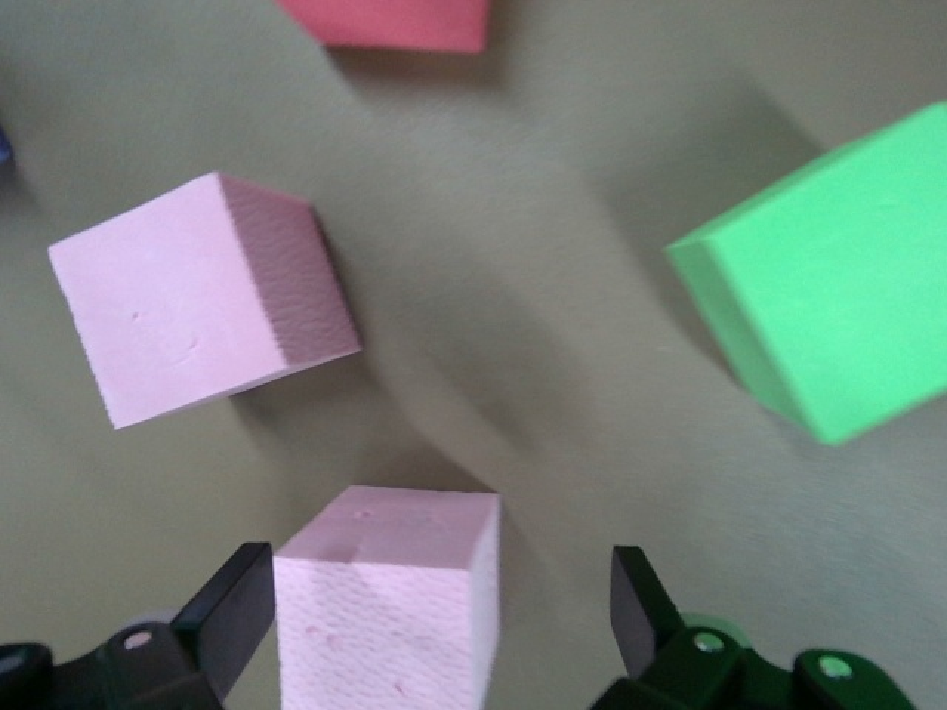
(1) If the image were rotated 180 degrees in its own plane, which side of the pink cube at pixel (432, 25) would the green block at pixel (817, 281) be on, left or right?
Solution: Left.
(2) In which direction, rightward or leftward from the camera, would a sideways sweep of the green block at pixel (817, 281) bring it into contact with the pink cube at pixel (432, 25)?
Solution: Leftward.
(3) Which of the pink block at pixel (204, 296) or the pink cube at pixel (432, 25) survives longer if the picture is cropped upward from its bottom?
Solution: The pink cube.
